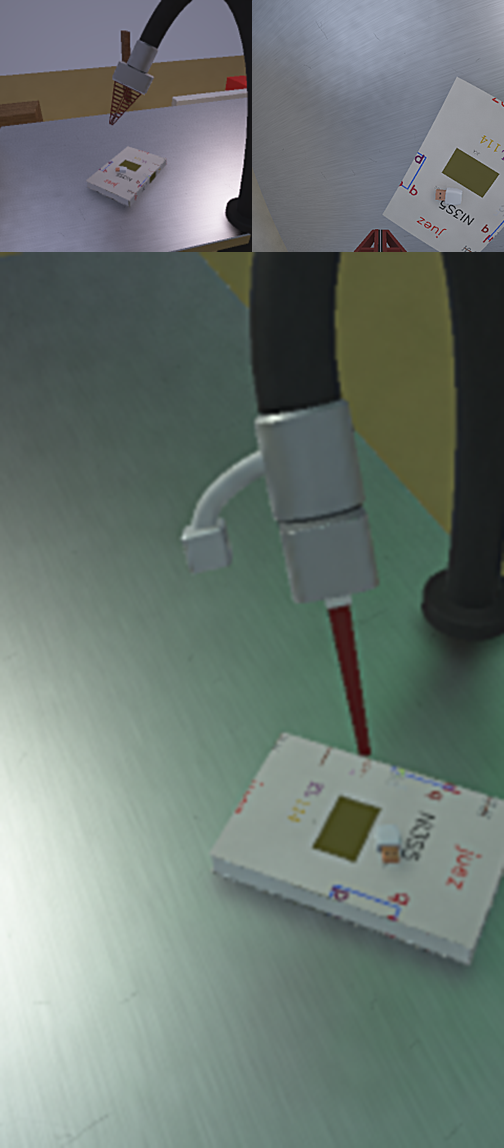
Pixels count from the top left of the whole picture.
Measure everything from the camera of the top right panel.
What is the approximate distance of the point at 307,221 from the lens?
0.400 metres

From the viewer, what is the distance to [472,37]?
0.227 meters

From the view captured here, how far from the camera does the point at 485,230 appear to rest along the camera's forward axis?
22.8 cm

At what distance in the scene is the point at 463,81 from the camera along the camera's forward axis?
0.723 feet

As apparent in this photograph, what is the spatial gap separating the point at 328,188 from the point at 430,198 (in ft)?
0.588

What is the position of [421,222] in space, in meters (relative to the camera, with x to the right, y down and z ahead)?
(0.055, 0.124, 0.266)

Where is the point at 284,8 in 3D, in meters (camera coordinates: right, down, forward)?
(-0.171, -0.215, 0.350)

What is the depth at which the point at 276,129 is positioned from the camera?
39.8cm

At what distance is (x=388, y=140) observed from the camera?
0.295 metres

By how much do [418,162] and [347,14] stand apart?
0.225m

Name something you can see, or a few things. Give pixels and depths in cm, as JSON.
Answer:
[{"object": "book", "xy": [474, 165], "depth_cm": 22.7}, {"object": "plug", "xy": [449, 196], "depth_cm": 23.4}]

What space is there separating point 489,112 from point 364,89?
0.532 feet

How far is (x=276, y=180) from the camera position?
42.4 centimetres

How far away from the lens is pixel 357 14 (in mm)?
287
